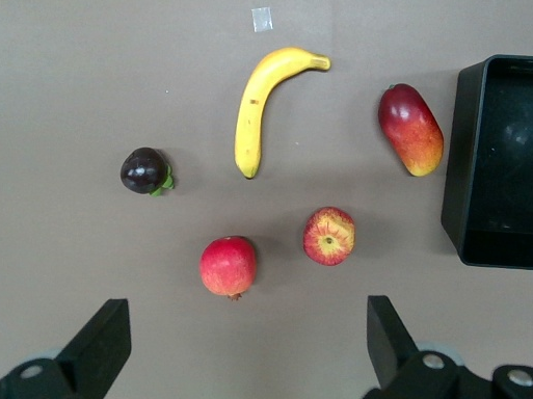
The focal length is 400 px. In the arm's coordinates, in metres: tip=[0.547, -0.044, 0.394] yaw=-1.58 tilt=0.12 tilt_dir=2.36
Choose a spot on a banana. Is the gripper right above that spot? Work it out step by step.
Banana: at (258, 103)
Where the gripper would land: (293, 148)
Gap right in the image: about -0.043 m
Gap up in the image: about 0.064 m
Image right, in the arm's axes = (cos(yaw), sin(yaw)) = (cos(-1.58), sin(-1.58)) = (-0.009, -1.000)
Image up, in the arm's axes = (-sin(yaw), cos(yaw)) = (1.000, -0.009)
Move = gap right * image right + gap up * image up = -0.043 * (-0.009, -1.000) + 0.064 * (1.000, -0.009) = (0.064, 0.042) m
Target = tip + move = (0.547, -0.044) + (0.064, 0.042) = (0.611, -0.002) m
Length of the move = sqrt(0.064^2 + 0.042^2) = 0.077 m
Lined up (within 0.02 m)? 0.077 >= 0.02, so no
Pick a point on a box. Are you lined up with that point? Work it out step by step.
Box: at (467, 160)
Where the gripper would land: (293, 148)
Gap right in the image: about 0.205 m
Gap up in the image: about -0.003 m
Image right, in the arm's axes = (cos(yaw), sin(yaw)) = (cos(-1.58), sin(-1.58)) = (-0.009, -1.000)
Image up, in the arm's axes = (-sin(yaw), cos(yaw)) = (1.000, -0.009)
Move = gap right * image right + gap up * image up = 0.205 * (-0.009, -1.000) + (-0.003) * (1.000, -0.009) = (-0.005, -0.205) m
Target = tip + move = (0.547, -0.044) + (-0.005, -0.205) = (0.542, -0.249) m
Length of the move = sqrt((-0.005)^2 + (-0.205)^2) = 0.205 m
Lined up (within 0.02 m)? 0.205 >= 0.02, so no
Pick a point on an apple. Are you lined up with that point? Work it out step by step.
Apple: at (330, 235)
Where the gripper would land: (293, 148)
Gap right in the image: about 0.049 m
Gap up in the image: about -0.101 m
Image right, in the arm's axes = (cos(yaw), sin(yaw)) = (cos(-1.58), sin(-1.58)) = (-0.009, -1.000)
Image up, in the arm's axes = (-sin(yaw), cos(yaw)) = (1.000, -0.009)
Move = gap right * image right + gap up * image up = 0.049 * (-0.009, -1.000) + (-0.101) * (1.000, -0.009) = (-0.101, -0.048) m
Target = tip + move = (0.547, -0.044) + (-0.101, -0.048) = (0.446, -0.092) m
Length of the move = sqrt((-0.101)^2 + (-0.048)^2) = 0.112 m
Lined up (within 0.02 m)? 0.112 >= 0.02, so no
